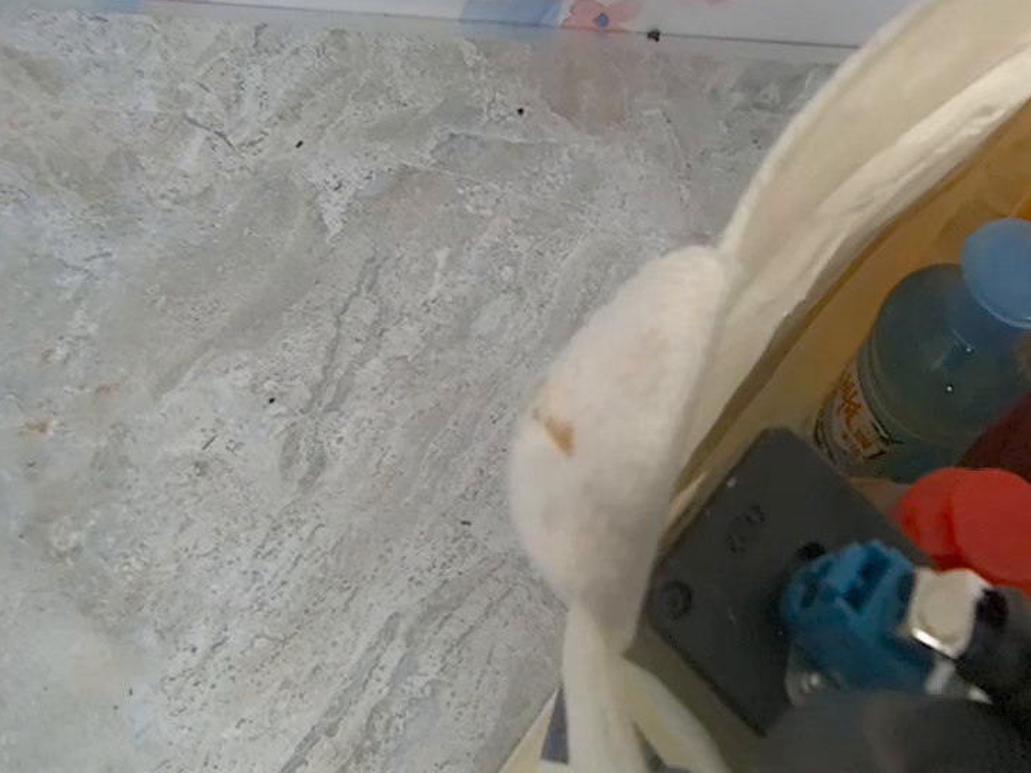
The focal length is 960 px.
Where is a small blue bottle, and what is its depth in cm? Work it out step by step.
Location: (940, 374)
Opposite edges: (889, 295), (1005, 411)
Span in the image = √((1005 − 889)² + (411 − 295)²) = 164 px
Physical span ≈ 4.6 cm
Depth = focal length × physical span / span in the image = 960 × 4.6 / 164 = 26.9 cm
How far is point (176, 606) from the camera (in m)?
0.34
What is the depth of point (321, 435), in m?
0.38
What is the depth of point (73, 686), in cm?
32.9
